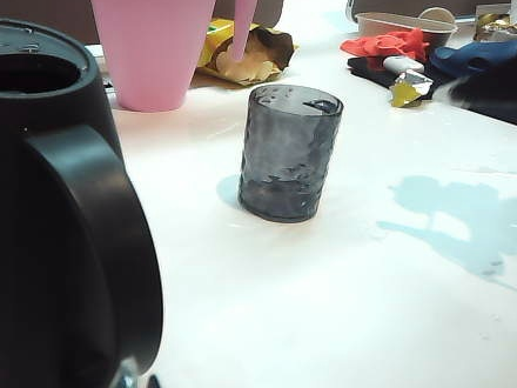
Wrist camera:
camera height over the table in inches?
The camera is at 9.5 inches.
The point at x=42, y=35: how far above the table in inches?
It's 6.7 inches up.
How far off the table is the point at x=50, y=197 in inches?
It's 5.0 inches up.
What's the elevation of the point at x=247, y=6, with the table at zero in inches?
Its height is 4.7 inches.
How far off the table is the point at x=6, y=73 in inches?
Its height is 6.3 inches.
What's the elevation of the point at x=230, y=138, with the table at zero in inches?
It's 0.0 inches up.
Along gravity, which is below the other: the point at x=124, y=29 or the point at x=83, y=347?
It's the point at x=83, y=347.
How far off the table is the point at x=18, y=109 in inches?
Its height is 6.3 inches.
